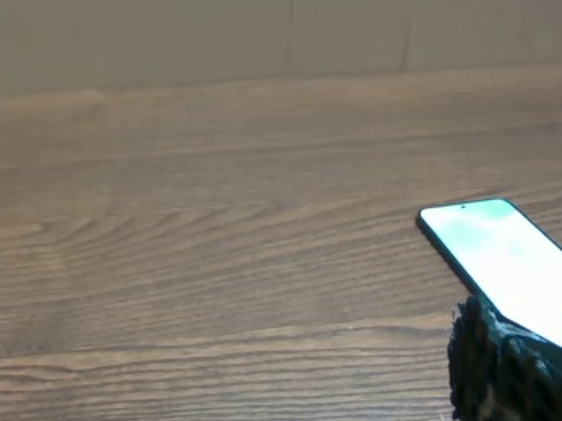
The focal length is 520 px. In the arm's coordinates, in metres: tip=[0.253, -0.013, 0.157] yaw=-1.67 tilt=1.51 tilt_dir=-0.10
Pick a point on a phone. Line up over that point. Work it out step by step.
Phone: pixel (509, 263)
Going straight down, the gripper lands: below the picture
Error right in the picture ≈ 0.191 m
Error up in the picture ≈ 0.190 m
Picture right, in the arm's axes = (cos(yaw), sin(yaw)) = (cos(-1.67), sin(-1.67)) = (-0.099, -0.995)
Picture up, in the arm's axes = (-sin(yaw), cos(yaw)) = (0.995, -0.099)
Move = error right * picture right + error up * picture up = 0.191 * (-0.099, -0.995) + 0.190 * (0.995, -0.099) = (0.170, -0.209) m
Goal = tip + move = (0.253, -0.013) + (0.170, -0.209) = (0.423, -0.222) m
Length of the move = sqrt(0.170^2 + (-0.209)^2) = 0.269 m
Already lined up (within 0.02 m)? 0.269 >= 0.02, so no
